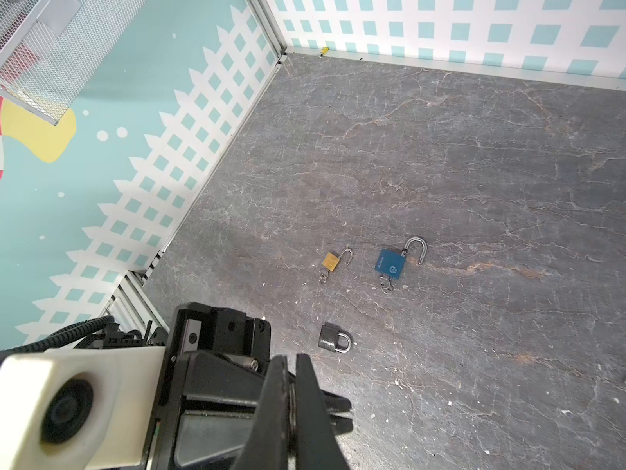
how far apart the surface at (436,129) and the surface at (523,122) approx. 120 millimetres
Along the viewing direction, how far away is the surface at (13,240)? approx. 469 millimetres
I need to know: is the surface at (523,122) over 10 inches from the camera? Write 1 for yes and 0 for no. 1
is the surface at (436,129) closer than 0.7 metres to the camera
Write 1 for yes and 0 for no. 1
